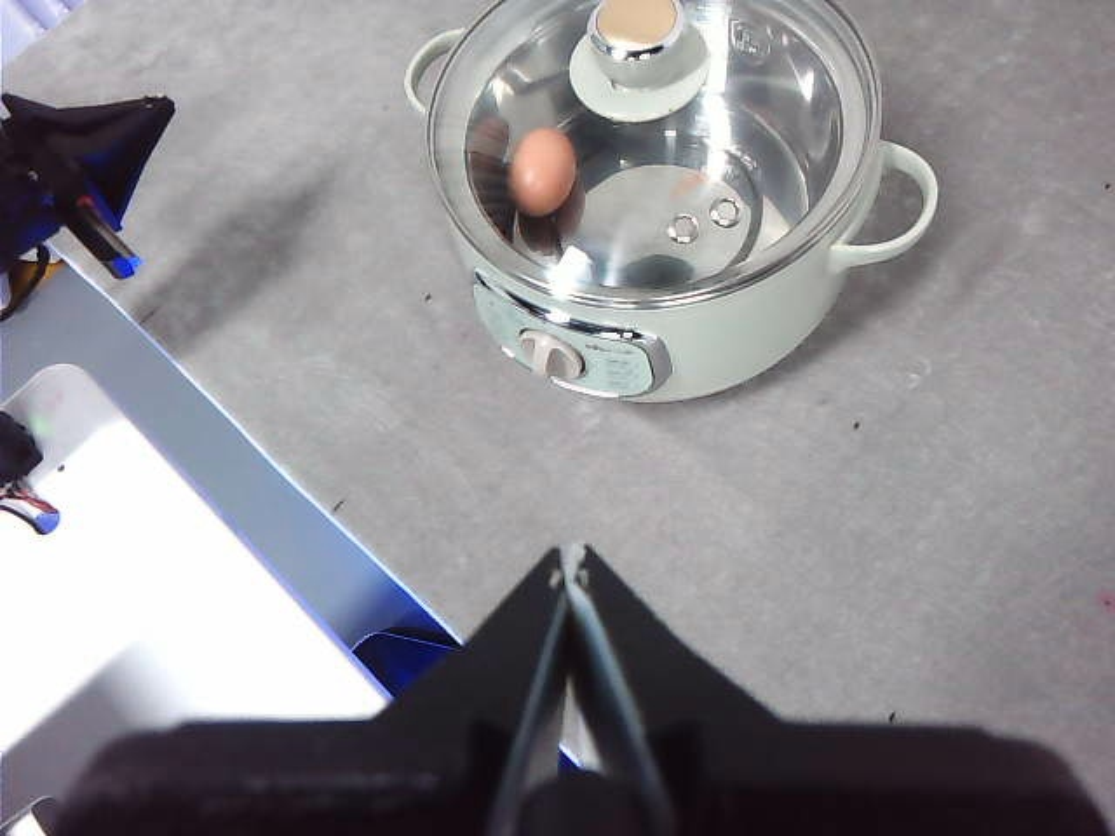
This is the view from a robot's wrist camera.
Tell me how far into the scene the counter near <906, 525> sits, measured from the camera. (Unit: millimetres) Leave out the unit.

453

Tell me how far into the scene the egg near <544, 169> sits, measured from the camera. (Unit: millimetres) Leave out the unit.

470

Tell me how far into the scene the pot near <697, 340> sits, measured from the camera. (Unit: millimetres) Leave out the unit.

404

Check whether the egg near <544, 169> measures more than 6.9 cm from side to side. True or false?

false

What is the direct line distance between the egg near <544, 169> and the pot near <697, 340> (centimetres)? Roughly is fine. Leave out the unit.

15

